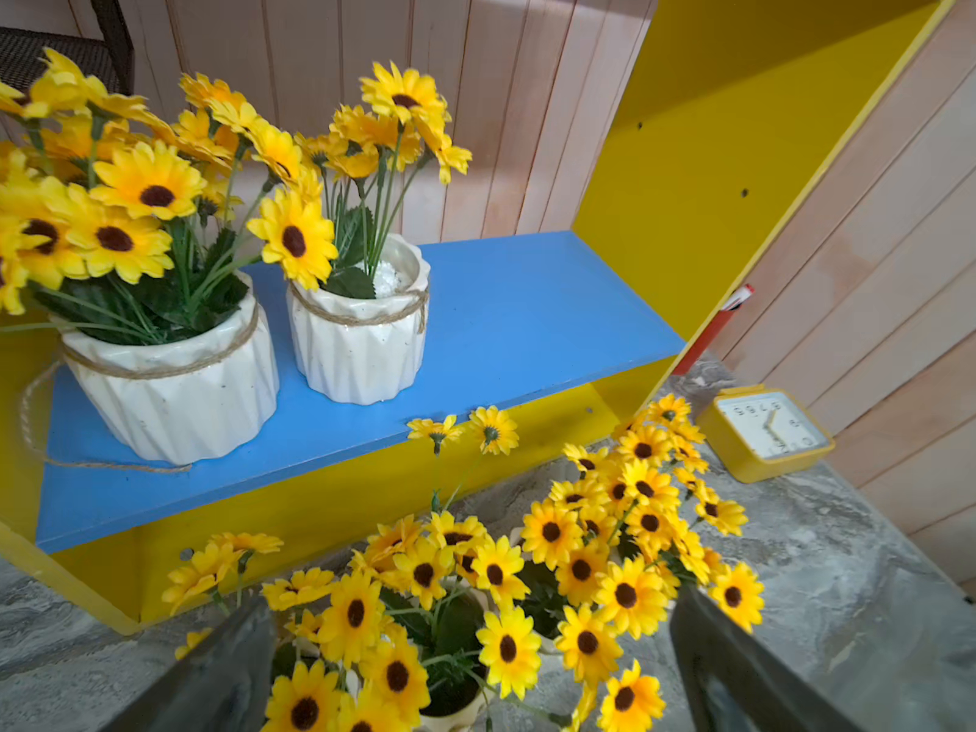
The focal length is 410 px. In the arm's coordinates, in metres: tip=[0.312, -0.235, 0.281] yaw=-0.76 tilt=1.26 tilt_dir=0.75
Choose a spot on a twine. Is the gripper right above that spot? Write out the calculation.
Twine: pixel (365, 318)
Spot straight below the gripper: (420, 702)
Offset right in the picture ≈ -0.051 m
Offset up in the picture ≈ 0.156 m
Picture right, in the arm's axes = (cos(yaw), sin(yaw)) = (cos(-0.76), sin(-0.76)) = (0.725, -0.689)
Picture up, in the arm's axes = (-sin(yaw), cos(yaw)) = (0.689, 0.725)
Move = offset right · picture right + offset up · picture up = -0.051 · (0.725, -0.689) + 0.156 · (0.689, 0.725) = (0.071, 0.148) m
New position = tip + move = (0.312, -0.235) + (0.071, 0.148) = (0.383, -0.087) m
Distance to move = √(0.071² + 0.148²) = 0.164 m
Lined up (within 0.02 m)? 0.164 ≥ 0.02, so no
